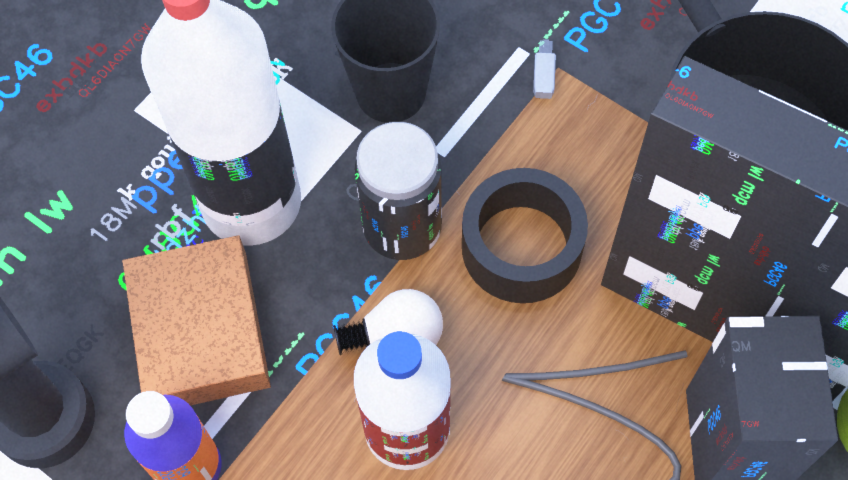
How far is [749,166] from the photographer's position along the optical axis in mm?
786

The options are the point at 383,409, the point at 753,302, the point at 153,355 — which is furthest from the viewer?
the point at 153,355

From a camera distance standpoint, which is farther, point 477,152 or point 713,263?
point 477,152

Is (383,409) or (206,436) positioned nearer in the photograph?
(383,409)

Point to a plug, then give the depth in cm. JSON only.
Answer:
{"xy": [544, 71], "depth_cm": 112.7}

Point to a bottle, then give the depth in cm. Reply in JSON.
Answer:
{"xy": [404, 399], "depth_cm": 86.4}

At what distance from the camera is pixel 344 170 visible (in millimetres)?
1107

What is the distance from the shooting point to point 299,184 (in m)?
1.102

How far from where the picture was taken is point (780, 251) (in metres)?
0.853

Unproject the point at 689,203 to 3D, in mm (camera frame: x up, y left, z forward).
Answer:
(25, -182, 863)

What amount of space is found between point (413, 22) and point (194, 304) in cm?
30.7

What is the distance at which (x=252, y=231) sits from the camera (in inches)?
41.51

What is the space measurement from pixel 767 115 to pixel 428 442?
13.59 inches

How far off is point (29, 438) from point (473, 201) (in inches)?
15.66

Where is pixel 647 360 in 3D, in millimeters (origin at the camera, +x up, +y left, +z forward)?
(-98, -181, 1021)

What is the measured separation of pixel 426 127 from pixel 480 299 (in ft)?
0.565

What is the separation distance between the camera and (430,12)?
1055 millimetres

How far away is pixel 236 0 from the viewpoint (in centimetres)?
118.3

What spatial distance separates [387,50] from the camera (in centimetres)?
113.2
